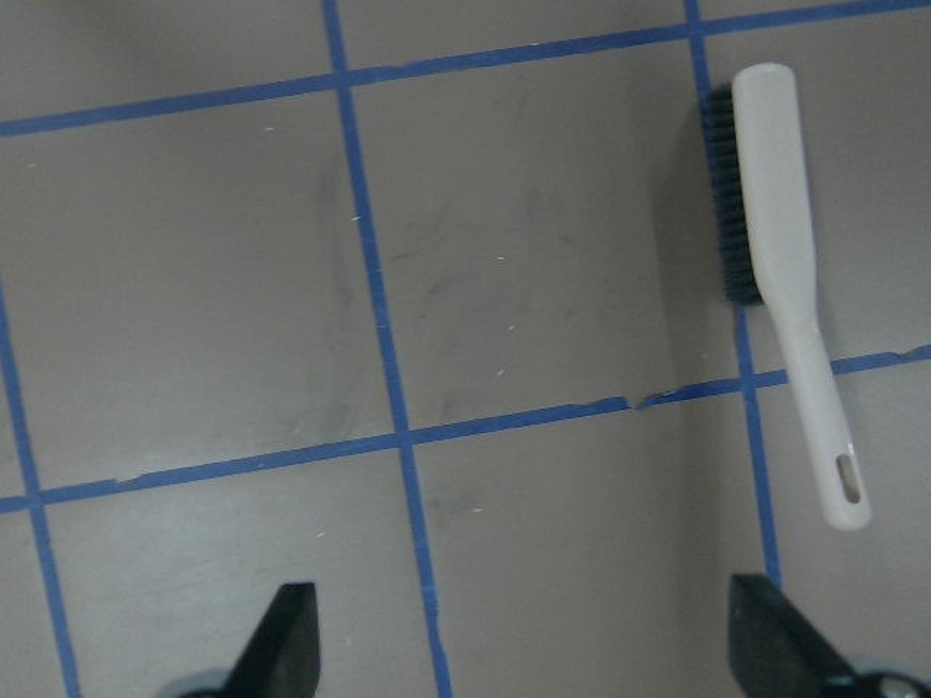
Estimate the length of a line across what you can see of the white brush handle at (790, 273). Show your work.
Physical size: about 27.4 cm
Endpoints: (754, 65), (835, 526)
Apparent size = sqrt((835 - 754)^2 + (526 - 65)^2) = 468 px
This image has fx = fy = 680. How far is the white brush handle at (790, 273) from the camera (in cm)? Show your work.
Depth = focal length * physical size / apparent size = 680 * 27.4 / 468 = 39.8 cm
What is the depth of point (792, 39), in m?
0.45
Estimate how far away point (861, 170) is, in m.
0.46
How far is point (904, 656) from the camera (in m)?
0.48
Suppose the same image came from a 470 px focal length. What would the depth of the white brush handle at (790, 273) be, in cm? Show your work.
Depth = focal length * physical size / apparent size = 470 * 27.4 / 468 = 27.5 cm
